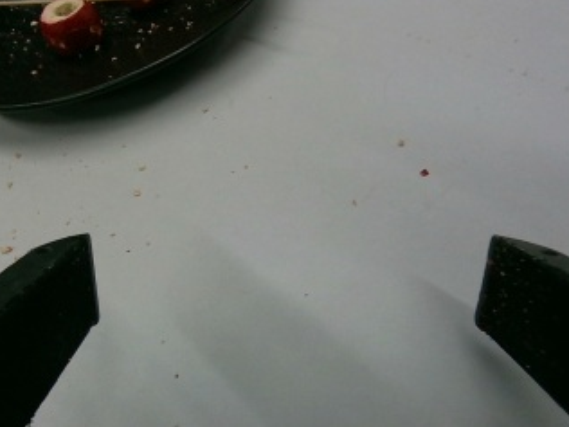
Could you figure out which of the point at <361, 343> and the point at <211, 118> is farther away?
point at <211, 118>
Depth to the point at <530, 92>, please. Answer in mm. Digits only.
152
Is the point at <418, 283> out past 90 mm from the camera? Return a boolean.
True
